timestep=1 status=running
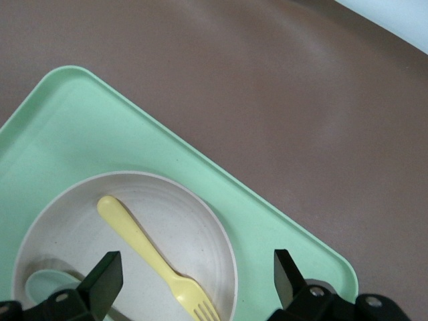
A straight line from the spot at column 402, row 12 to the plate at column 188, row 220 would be 319mm long.
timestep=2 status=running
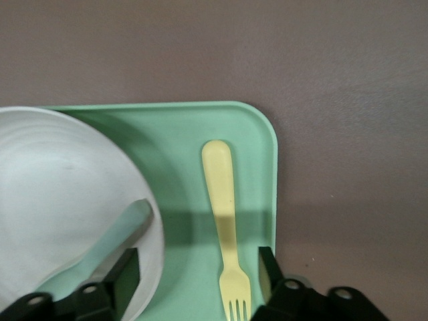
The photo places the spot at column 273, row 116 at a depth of 195mm.
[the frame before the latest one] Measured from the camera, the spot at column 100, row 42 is 278mm away.
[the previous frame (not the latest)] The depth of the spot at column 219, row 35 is 282mm.
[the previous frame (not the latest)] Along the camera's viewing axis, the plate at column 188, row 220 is 255mm out.
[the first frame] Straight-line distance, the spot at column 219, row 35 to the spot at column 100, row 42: 129mm.
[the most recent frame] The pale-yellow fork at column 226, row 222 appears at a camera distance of 205mm.
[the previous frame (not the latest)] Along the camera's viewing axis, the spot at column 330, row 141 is 272mm out.
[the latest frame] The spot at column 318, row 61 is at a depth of 185mm.
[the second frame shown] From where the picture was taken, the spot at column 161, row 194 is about 211mm away.
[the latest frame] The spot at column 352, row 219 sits 203mm from the camera.
